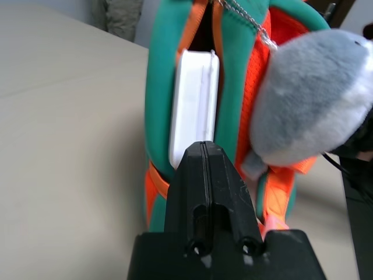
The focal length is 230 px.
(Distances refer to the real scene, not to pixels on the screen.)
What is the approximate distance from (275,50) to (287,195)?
0.12m

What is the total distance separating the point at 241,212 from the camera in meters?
0.07

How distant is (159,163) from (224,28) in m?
0.11

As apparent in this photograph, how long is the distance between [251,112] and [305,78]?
0.04 metres

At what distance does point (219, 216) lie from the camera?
0.07 meters

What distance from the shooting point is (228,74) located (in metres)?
0.16

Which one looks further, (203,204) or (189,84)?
(189,84)

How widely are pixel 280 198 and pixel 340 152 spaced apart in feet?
0.25

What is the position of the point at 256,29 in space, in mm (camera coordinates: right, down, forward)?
(45, -74, 151)

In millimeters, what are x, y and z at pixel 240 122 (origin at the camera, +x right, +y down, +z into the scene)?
(37, -13, 165)

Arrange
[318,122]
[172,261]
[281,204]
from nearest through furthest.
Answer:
[172,261]
[318,122]
[281,204]

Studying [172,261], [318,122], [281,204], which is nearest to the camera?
[172,261]

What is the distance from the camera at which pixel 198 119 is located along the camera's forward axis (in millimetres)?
158

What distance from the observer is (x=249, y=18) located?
15.0 centimetres

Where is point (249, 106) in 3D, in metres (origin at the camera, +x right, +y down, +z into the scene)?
(0.045, -0.025, 0.167)

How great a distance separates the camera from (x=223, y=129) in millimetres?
163

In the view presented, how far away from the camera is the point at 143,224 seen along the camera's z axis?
265mm

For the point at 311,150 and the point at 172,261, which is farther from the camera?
the point at 311,150

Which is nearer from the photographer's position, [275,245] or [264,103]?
[275,245]

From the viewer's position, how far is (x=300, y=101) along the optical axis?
0.451 ft

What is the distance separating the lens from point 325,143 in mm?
139

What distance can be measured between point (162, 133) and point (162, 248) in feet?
0.38

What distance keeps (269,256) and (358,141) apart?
20.2 centimetres
